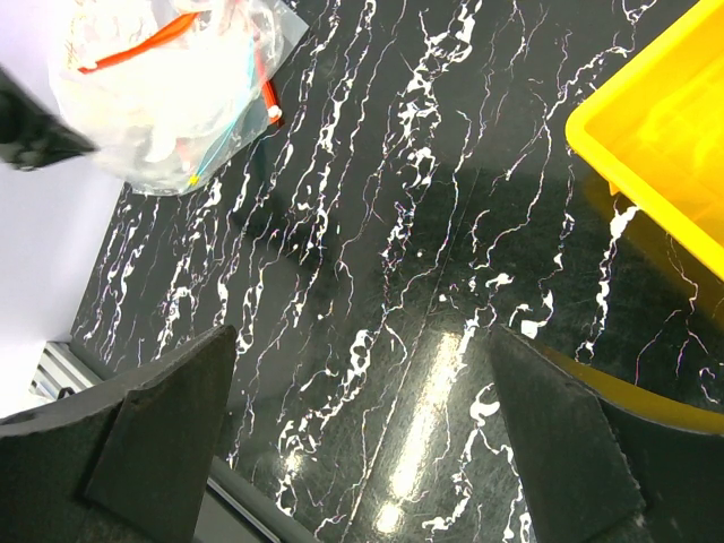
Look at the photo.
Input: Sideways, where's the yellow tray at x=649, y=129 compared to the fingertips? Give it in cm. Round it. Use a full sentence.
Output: For the fingers to line up with the yellow tray at x=649, y=129, the hand should shift 22cm right.
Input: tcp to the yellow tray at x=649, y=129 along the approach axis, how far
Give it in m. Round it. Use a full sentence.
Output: The forward offset of the yellow tray at x=649, y=129 from the gripper's fingertips along the tool axis is 0.22m.
